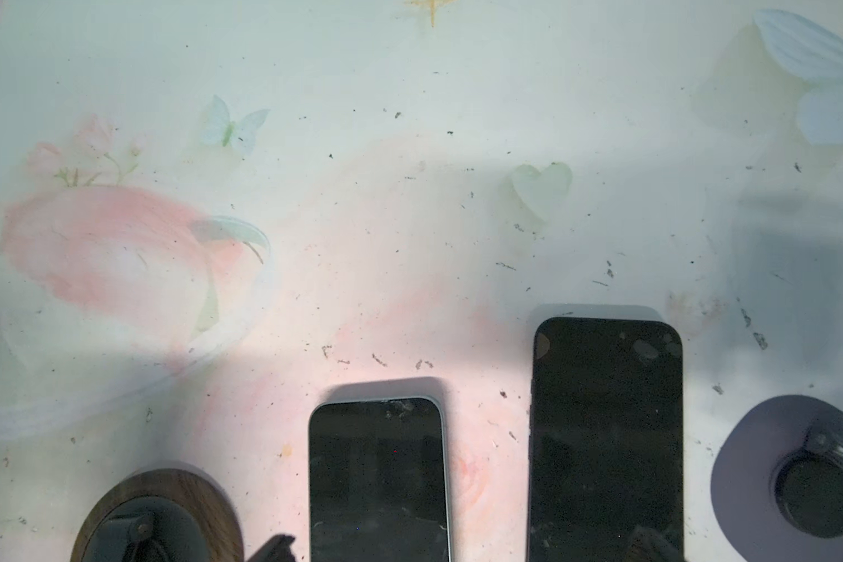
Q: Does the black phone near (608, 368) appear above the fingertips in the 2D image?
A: Yes.
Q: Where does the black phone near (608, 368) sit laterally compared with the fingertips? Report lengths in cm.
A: 7.8 to the right
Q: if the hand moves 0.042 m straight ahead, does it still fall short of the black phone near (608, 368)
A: Yes.
